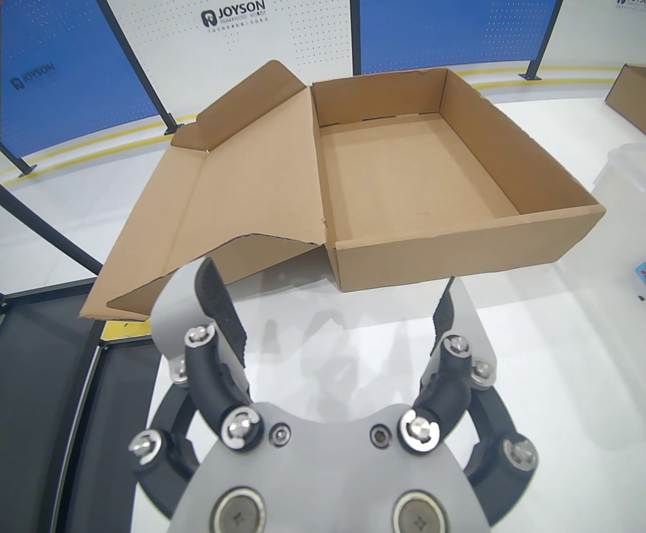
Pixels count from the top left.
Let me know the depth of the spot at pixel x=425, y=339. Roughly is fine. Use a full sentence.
The spot at pixel x=425, y=339 appears at a camera distance of 0.2 meters.
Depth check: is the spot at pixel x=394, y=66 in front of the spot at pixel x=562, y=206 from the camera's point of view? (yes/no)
no
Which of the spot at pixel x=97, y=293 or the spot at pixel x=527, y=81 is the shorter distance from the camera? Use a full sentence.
For the spot at pixel x=97, y=293 versus the spot at pixel x=527, y=81, closer to the camera is the spot at pixel x=97, y=293.
